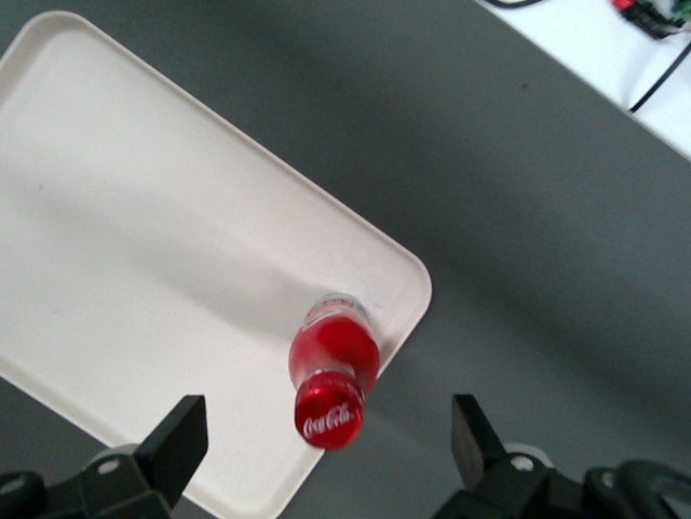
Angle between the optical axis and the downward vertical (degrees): 4°
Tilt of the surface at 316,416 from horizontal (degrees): 7°
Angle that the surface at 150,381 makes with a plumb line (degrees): 90°
